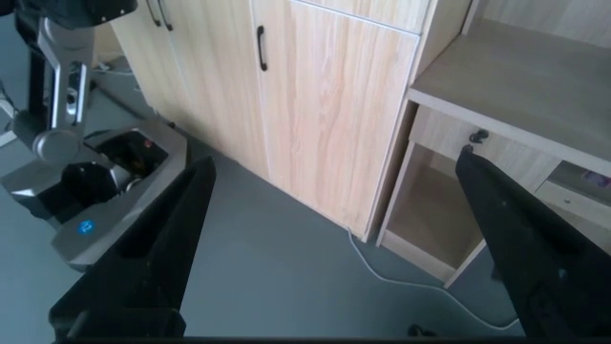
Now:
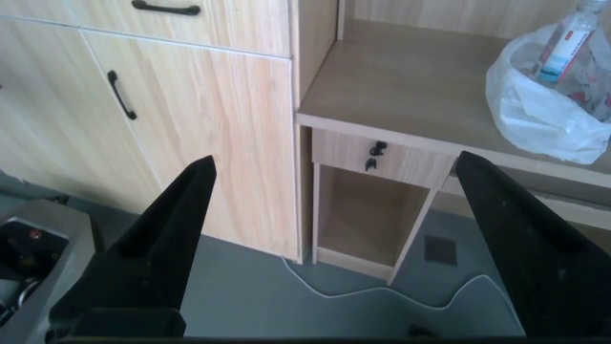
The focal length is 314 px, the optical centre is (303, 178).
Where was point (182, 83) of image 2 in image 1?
[316, 44]
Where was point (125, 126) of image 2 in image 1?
[255, 76]
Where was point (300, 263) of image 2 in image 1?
[364, 241]
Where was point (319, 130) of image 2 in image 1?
[425, 108]
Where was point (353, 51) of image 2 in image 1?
[475, 46]
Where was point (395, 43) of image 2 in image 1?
[521, 46]
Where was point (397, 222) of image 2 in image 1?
[472, 230]
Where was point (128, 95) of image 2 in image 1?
[267, 48]
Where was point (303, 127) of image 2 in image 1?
[410, 103]
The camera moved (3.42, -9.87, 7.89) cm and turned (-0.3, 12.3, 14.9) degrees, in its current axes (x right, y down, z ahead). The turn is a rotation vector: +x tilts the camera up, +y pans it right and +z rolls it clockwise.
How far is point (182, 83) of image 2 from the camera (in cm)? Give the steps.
Match in image 1: (316, 44)
Lens distortion: small
With the camera's turn undone = (316, 44) rotated by (0.3, -12.3, -14.9) degrees = (212, 49)
Parallax in y = 49 − 83 = -34 px
Pixels from centre = 49 − 178 = -129 px
Depth = (focal length × move down − pixels from centre × move ahead) ÷ parallax = (314 × (-9.87) − (-129) × 7.89) ÷ (-34) = (-3099.18 − (-1017.81)) ÷ (-34) = -2081.37 ÷ (-34) = 61.2 cm
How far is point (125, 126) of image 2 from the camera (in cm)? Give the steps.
Match in image 1: (255, 76)
Lens distortion: small
With the camera's turn undone = (255, 76) rotated by (0.3, -12.3, -14.9) degrees = (156, 93)
Parallax in y = 93 − 126 = -33 px
Pixels from centre = 93 − 178 = -85 px
Depth = (focal length × move down − pixels from centre × move ahead) ÷ parallax = (314 × (-9.87) − (-85) × 7.89) ÷ (-33) = (-3099.18 − (-670.65)) ÷ (-33) = -2428.53 ÷ (-33) = 73.6 cm
